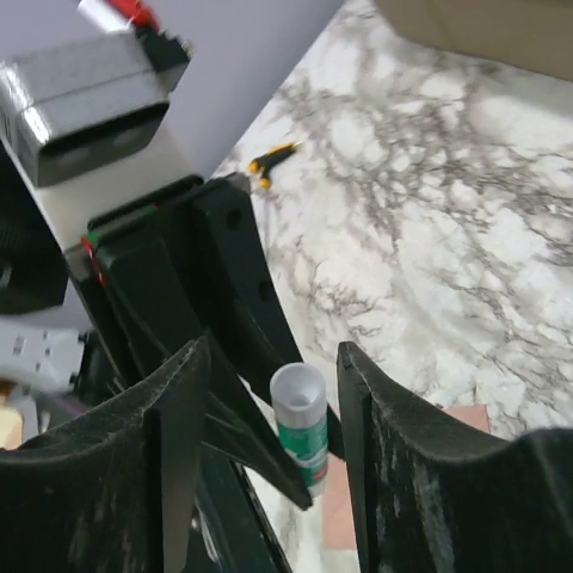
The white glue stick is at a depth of 16cm.
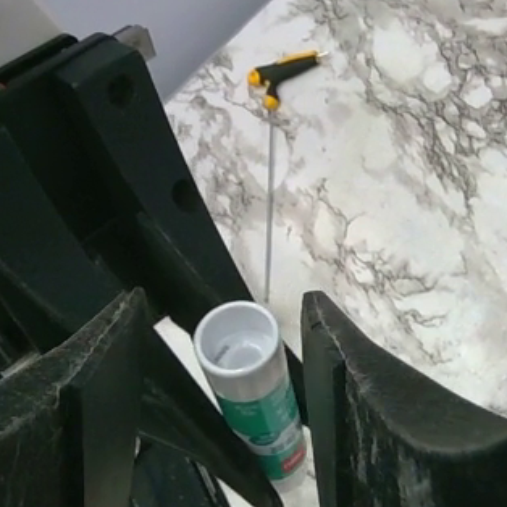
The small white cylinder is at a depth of 14cm.
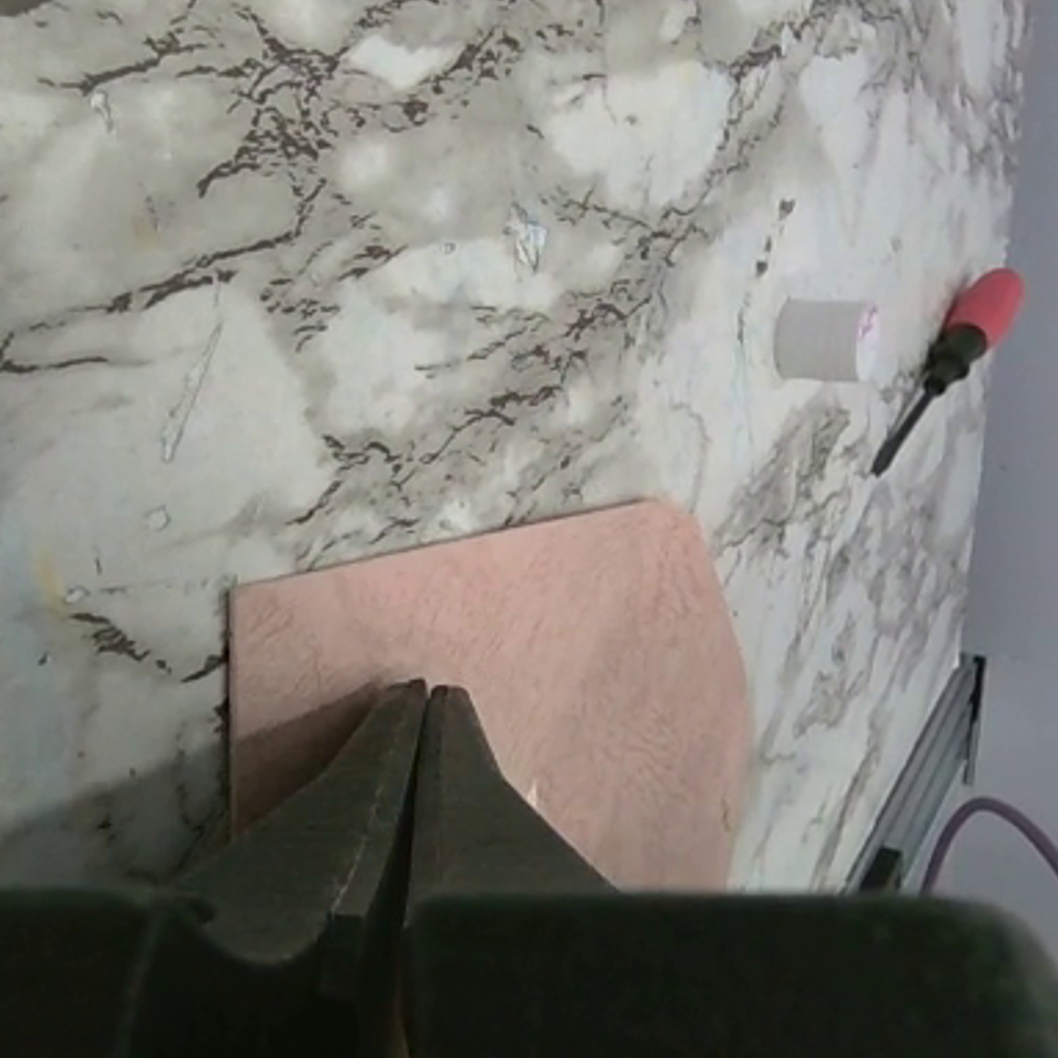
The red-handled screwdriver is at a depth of 44cm.
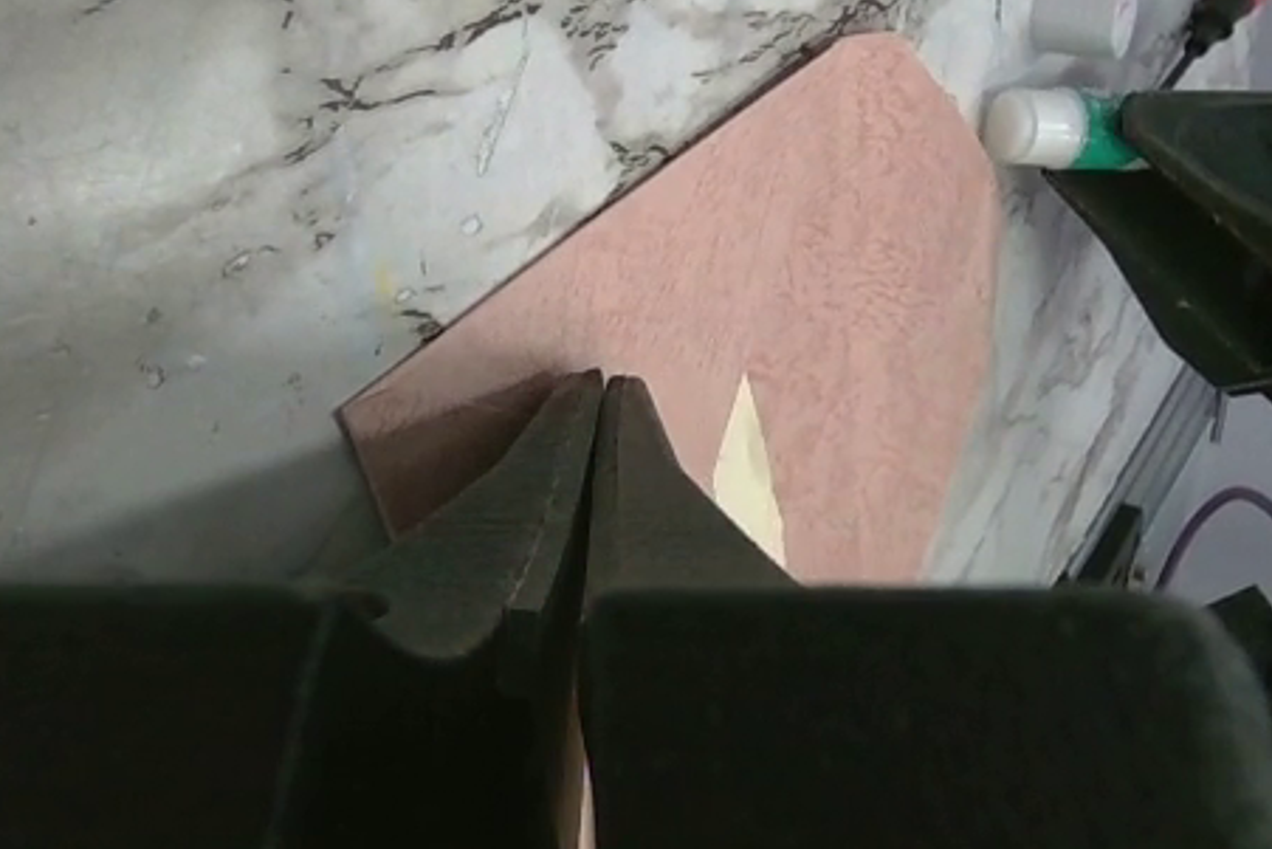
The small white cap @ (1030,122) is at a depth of 26cm.
